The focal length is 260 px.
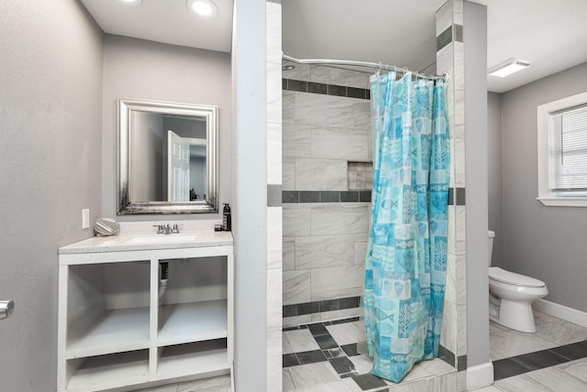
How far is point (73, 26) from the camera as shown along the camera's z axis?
1.55 meters

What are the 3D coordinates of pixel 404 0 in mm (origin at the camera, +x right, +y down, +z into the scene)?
(704, -1238, 1623)

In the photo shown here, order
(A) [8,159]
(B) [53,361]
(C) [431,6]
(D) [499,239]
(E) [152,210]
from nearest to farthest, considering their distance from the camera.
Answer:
1. (A) [8,159]
2. (B) [53,361]
3. (C) [431,6]
4. (E) [152,210]
5. (D) [499,239]

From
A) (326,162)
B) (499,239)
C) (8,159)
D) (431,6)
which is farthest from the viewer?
(499,239)

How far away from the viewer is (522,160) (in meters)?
2.84

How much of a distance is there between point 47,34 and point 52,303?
1.40m

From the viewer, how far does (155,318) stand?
4.96 ft

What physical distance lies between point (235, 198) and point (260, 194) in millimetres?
175

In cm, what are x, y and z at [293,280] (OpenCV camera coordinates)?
(0, 75, 228)

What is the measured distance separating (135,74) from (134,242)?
4.37 feet

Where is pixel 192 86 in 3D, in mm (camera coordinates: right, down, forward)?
(-843, -908, 2123)

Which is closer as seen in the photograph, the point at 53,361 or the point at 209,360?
the point at 53,361

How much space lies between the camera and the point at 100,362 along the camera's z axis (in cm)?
165

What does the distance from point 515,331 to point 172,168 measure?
3.25 m

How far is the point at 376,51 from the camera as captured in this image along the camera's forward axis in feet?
7.31

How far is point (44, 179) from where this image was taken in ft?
4.26

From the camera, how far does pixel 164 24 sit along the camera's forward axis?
6.10 ft

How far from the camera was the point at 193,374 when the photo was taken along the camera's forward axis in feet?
5.35

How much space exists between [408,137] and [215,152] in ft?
4.84

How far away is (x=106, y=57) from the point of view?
195cm

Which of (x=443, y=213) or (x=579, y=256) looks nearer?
(x=443, y=213)

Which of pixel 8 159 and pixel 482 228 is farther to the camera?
pixel 482 228

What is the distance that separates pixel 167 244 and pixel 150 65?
148 cm
